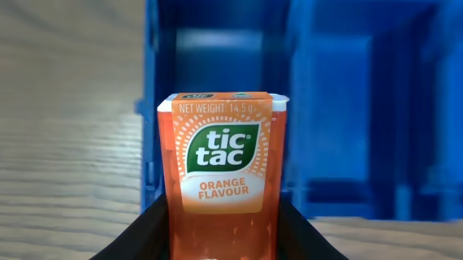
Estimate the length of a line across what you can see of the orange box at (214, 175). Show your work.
Actual size ≈ 3.5 cm
Edge pixels: (164, 175), (280, 175)
Size in pixels = 280 − 164 = 116 px
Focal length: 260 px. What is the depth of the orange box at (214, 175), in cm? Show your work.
Depth = focal length × actual size ÷ size in pixels = 260 × 3.5 ÷ 116 = 7.8 cm
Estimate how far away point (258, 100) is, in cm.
7.4
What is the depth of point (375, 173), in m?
0.233
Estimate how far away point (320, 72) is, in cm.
24.8
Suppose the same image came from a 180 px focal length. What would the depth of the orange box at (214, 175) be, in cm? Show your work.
Depth = focal length × actual size ÷ size in pixels = 180 × 3.5 ÷ 116 = 5.4 cm
